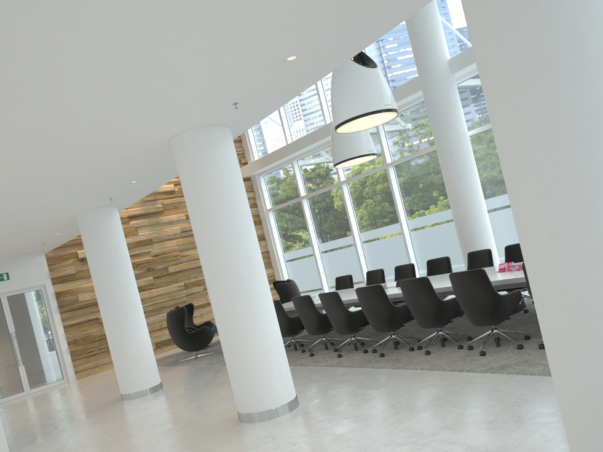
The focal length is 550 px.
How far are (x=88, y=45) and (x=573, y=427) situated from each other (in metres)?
3.44

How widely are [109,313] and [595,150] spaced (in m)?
7.70

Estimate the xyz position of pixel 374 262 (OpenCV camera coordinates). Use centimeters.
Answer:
(184, 93, 1382)

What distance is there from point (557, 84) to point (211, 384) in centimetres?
690

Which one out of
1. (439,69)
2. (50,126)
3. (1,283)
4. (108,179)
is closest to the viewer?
(50,126)

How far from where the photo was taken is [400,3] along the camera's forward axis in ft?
12.9

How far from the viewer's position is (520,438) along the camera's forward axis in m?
3.60

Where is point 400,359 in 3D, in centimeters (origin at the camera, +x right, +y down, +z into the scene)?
(124, 167, 672)

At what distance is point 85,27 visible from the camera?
3171 millimetres

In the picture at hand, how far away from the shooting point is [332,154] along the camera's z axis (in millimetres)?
10560

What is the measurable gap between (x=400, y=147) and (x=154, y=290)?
721cm

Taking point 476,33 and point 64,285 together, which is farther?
point 64,285

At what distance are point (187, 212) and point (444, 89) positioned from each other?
7771 mm

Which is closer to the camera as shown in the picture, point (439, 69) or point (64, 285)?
point (439, 69)

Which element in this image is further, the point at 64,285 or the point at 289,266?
the point at 289,266

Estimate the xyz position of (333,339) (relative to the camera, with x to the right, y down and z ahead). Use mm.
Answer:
(509, 1813, 8568)

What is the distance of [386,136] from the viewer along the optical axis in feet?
42.6

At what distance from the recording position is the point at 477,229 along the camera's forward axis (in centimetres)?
1052

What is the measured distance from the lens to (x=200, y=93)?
4.71 metres

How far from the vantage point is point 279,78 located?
4835 millimetres

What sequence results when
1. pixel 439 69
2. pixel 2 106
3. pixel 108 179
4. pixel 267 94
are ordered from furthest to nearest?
pixel 439 69
pixel 108 179
pixel 267 94
pixel 2 106

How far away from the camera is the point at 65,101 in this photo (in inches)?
163

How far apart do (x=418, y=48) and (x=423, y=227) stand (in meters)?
3.87
